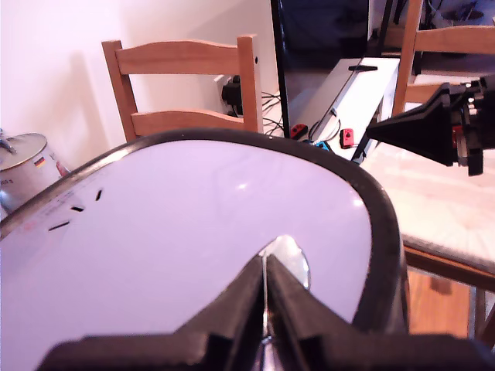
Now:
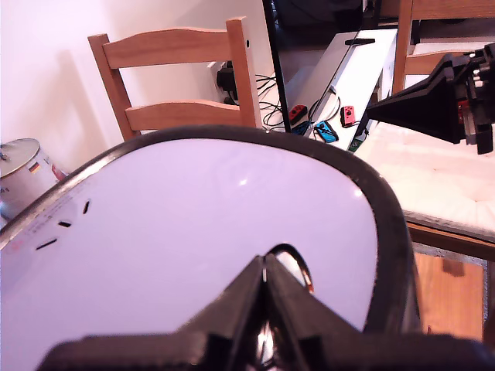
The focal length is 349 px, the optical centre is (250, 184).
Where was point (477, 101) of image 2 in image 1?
[470, 127]
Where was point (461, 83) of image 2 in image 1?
[456, 110]
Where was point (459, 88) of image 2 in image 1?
[454, 114]
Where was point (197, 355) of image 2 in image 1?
on the gripper
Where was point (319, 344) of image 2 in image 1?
on the gripper
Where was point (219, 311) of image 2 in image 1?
on the gripper
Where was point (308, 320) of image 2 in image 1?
on the gripper
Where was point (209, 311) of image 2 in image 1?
on the gripper
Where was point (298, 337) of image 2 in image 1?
on the gripper
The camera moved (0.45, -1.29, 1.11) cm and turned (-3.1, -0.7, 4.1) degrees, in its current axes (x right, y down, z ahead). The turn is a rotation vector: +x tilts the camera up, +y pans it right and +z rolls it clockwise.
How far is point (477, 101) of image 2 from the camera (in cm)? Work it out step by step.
Same point in image 1: (470, 127)
Lens distortion: small
Corrected for the turn = (470, 127) rotated by (3.1, 0.7, -4.1) degrees = (473, 91)
Parallax in y = 91 - 101 = -10 px
Pixels from centre = 91 - 184 = -93 px
Depth = (focal length * move down - pixels from centre * move ahead) / parallax = (349 * (-1.29) - (-93) * 1.11) / (-10) = (-450.21 - (-103.23)) / (-10) = -346.98 / (-10) = 34.7 cm
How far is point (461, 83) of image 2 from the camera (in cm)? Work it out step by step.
Same point in image 1: (456, 110)
Lens distortion: small
Corrected for the turn = (456, 110) rotated by (3.1, 0.7, -4.1) degrees = (458, 74)
Parallax in y = 74 - 83 = -9 px, too small to triangulate
Depth by eye ≈ 36.6 cm
